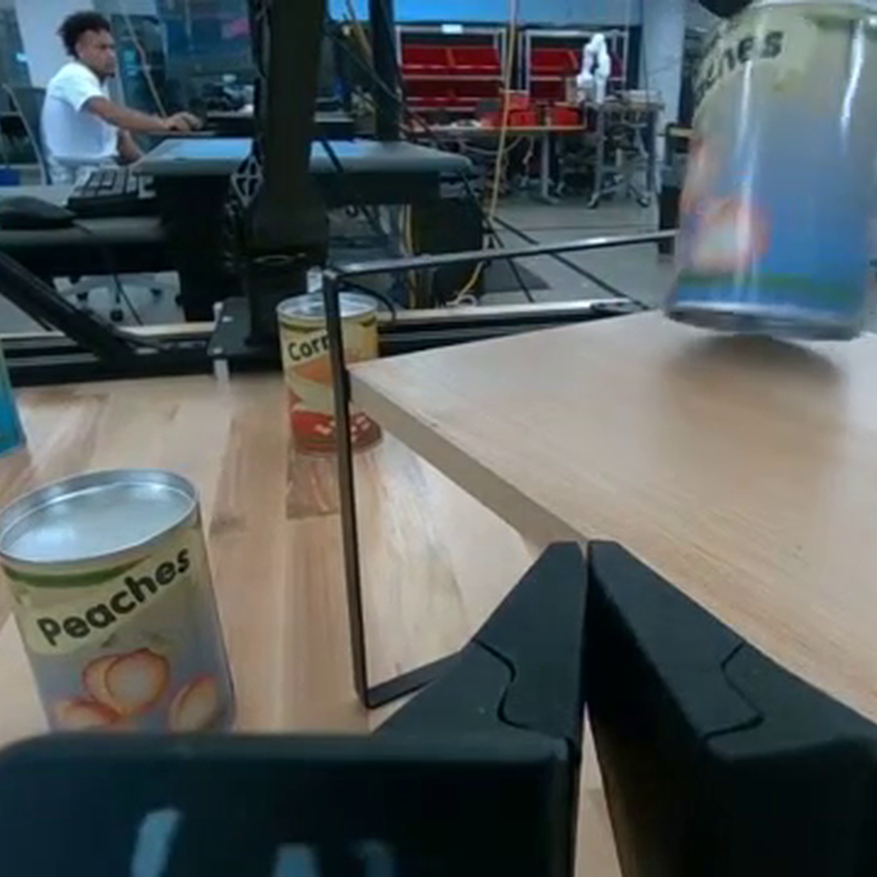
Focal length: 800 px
Q: Which side of the silver lid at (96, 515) is its far side from the gripper, left or right, as the camera sees it?
A: left
Q: Which sideways direction, right or left, would not bring the gripper nearer to the silver lid as the camera sees it?
A: right
